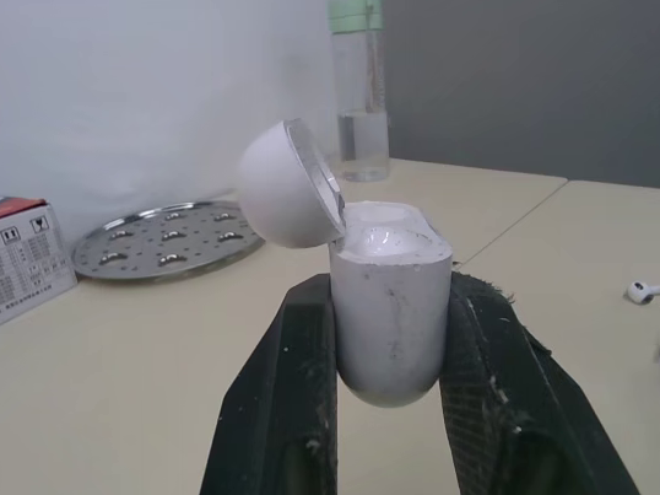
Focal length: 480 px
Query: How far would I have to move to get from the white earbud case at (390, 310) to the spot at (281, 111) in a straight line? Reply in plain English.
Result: Roughly 73.4 centimetres in a straight line.
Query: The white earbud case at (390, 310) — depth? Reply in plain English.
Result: I'd say 7.5 centimetres.
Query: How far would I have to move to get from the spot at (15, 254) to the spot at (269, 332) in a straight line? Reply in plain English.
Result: Just about 43.9 centimetres.
